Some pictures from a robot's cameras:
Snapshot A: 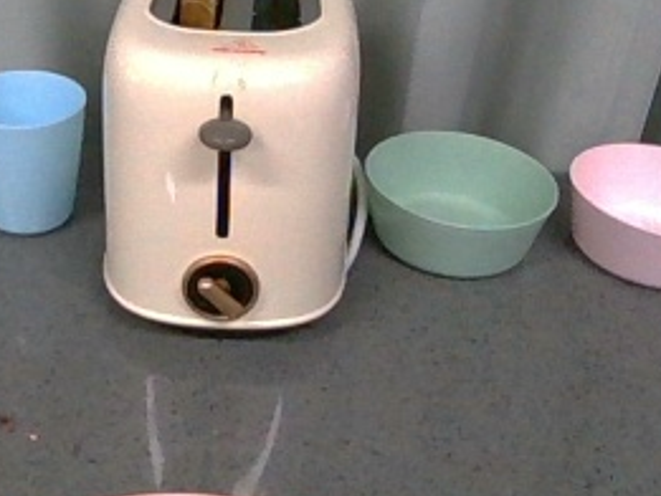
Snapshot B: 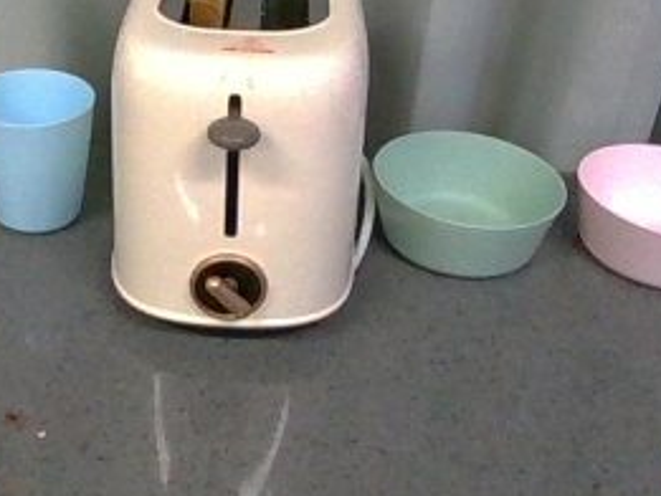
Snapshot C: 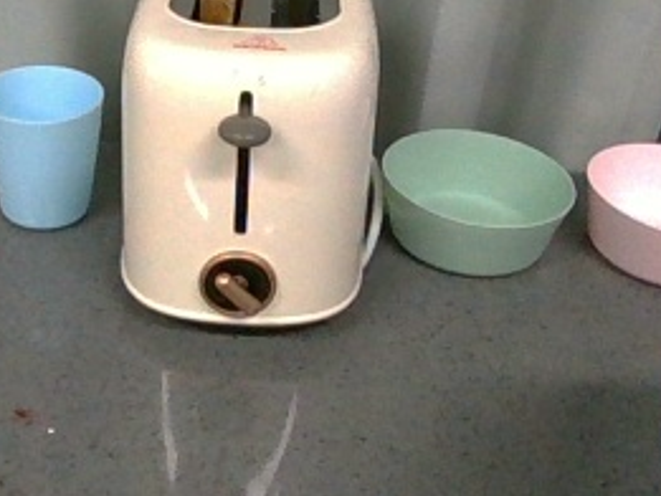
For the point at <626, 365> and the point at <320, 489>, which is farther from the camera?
When the point at <626, 365> and the point at <320, 489> are compared by camera distance, the farther is the point at <626, 365>.
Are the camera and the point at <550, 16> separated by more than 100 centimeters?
Nope
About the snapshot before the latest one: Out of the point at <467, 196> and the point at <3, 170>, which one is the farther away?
Between the point at <3, 170> and the point at <467, 196>, the one that lies farther from the camera is the point at <467, 196>.
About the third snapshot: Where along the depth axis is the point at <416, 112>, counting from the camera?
The distance between the lens and the point at <416, 112> is 72.6 centimeters.
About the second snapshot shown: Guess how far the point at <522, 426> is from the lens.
Relative to the camera, the point at <522, 426> sits at a depth of 52.3 centimeters.
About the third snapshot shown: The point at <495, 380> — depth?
The point at <495, 380> has a depth from the camera of 55.1 centimeters.
